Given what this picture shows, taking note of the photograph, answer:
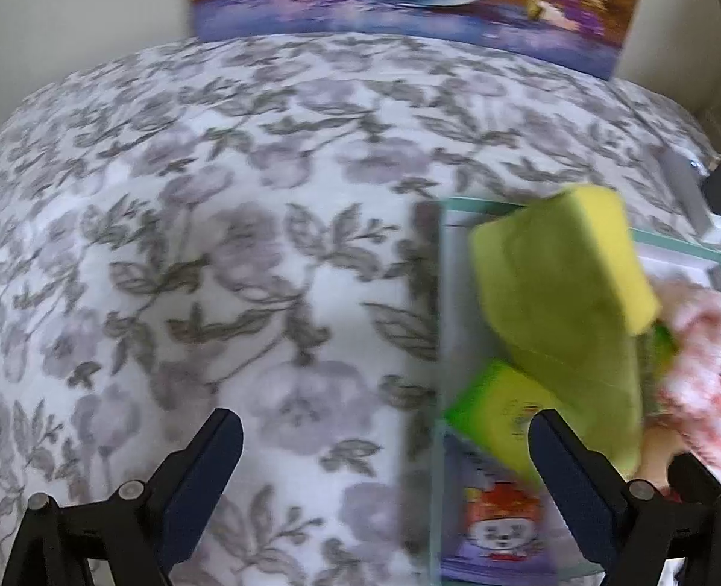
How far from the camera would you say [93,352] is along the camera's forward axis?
0.726 feet

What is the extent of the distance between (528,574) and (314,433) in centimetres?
14.1

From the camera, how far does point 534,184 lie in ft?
0.910

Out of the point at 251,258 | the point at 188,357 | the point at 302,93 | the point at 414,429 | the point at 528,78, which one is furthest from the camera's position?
the point at 528,78

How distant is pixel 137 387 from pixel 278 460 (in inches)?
4.35

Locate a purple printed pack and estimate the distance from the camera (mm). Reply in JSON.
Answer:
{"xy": [498, 524], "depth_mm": 143}

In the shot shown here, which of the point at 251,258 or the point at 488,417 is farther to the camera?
the point at 251,258

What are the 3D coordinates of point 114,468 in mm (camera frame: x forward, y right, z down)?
(186, -166, 113)

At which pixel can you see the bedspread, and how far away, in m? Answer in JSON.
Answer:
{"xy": [143, 257], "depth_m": 0.255}

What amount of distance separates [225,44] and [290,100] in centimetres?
21.7

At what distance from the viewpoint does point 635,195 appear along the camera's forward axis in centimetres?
27.7

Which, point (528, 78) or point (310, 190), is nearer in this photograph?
point (310, 190)

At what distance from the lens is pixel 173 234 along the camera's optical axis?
0.263 meters

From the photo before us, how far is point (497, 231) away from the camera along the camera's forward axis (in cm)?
21.6

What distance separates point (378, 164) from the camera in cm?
28.5

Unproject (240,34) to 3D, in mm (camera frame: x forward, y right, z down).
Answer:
(407, -172, -362)

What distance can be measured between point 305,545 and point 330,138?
0.302 m

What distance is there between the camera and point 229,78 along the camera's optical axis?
35.8cm

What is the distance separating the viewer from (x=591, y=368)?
0.544ft
